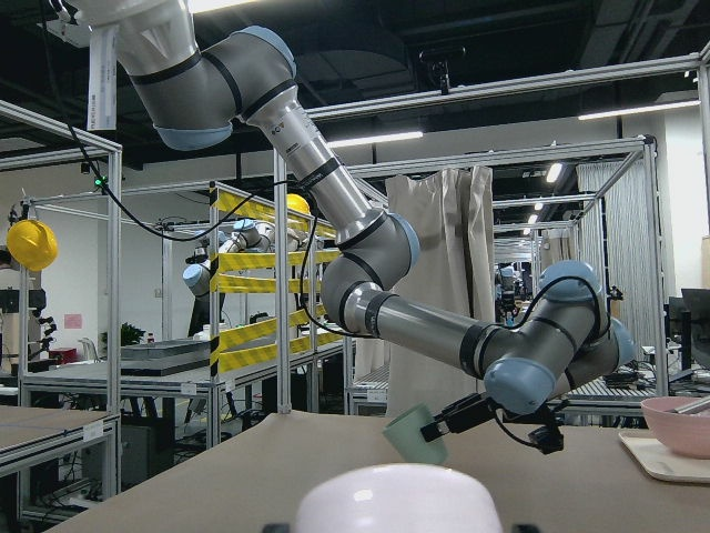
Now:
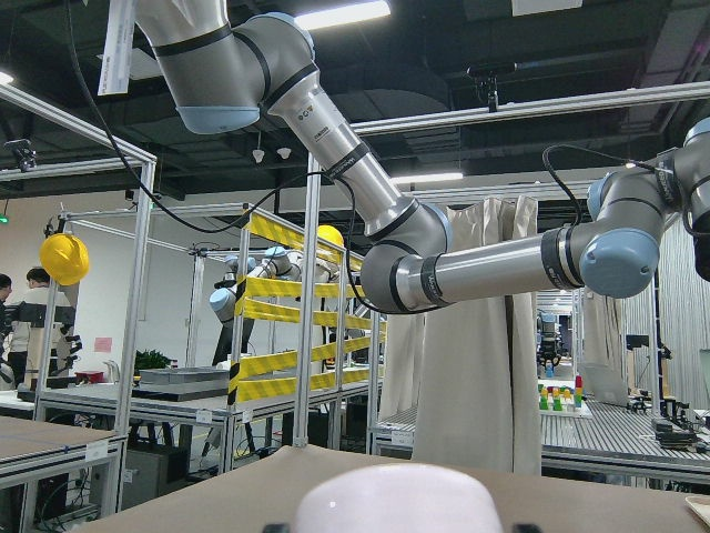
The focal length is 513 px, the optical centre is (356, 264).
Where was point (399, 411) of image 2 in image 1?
[373, 369]
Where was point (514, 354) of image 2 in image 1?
[474, 313]
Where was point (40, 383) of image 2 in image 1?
[21, 368]
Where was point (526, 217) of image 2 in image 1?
[481, 185]
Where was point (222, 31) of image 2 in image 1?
[193, 58]
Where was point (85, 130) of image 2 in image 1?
[46, 125]
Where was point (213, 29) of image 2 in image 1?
[185, 58]
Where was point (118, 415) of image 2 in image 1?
[109, 397]
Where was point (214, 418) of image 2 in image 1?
[199, 389]
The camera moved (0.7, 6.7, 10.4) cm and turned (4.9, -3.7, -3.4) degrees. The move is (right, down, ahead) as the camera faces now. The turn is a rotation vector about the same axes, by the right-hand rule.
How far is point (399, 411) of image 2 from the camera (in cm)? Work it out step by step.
Same point in image 1: (373, 369)
Lens distortion: small
With the camera's turn undone = (373, 369) rotated by (-4.9, 3.7, 3.4) degrees = (399, 418)
Disparity in y = 418 − 411 = 7 px, too small to triangulate
Depth by eye ≈ 231.5 cm
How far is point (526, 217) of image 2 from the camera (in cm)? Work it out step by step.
Same point in image 1: (481, 185)
Lens distortion: small
With the camera's turn undone = (481, 185) rotated by (-4.9, 3.7, 3.4) degrees = (519, 237)
Disparity in y = 237 − 217 = 20 px
Pixels from centre = 237 − 264 = -27 px
Depth = (focal length × move down − pixels from centre × move ahead) ÷ disparity = (513 × 6.7 − (-27) × 10.4) ÷ 20 = (3437.1 − (-280.8)) ÷ 20 = 3717.9 ÷ 20 = 185.9 cm
